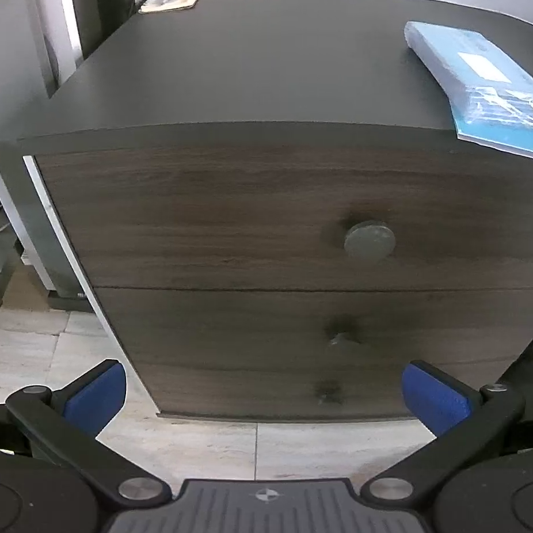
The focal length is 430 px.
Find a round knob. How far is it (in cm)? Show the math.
Location: (370, 239)
Edges: (344, 241), (395, 241)
Size in pixels = 395 - 344 = 51 px
Real size ≈ 4.7 cm
Depth = focal length × real size / size in pixels = 430 × 4.7 / 51 = 39.6 cm
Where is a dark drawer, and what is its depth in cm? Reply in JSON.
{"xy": [227, 219], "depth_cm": 37.8}
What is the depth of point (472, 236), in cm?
37.8
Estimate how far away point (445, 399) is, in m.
0.103
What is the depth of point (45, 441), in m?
0.070
